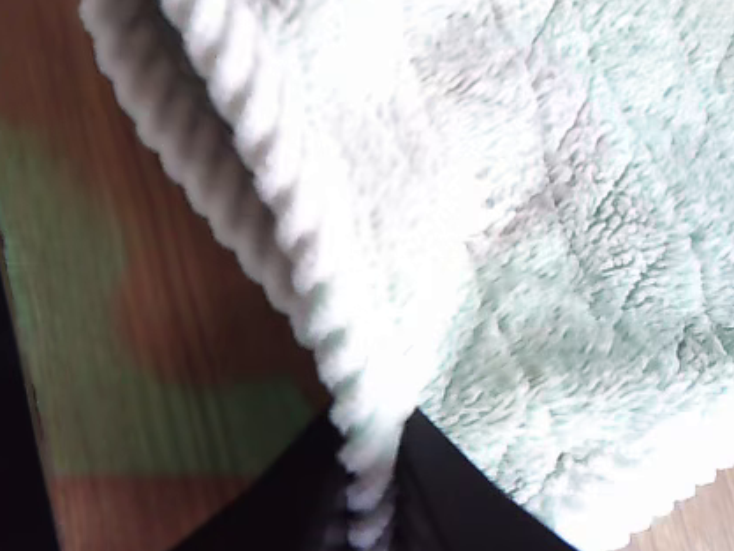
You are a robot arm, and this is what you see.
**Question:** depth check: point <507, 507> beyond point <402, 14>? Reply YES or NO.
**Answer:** NO

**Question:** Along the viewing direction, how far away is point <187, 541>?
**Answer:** 3.3 in

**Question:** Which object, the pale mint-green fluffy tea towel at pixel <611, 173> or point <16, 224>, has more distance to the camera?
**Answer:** The pale mint-green fluffy tea towel at pixel <611, 173>

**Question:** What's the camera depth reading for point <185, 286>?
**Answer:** 5.3 in

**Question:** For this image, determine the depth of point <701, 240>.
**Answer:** 6.2 in

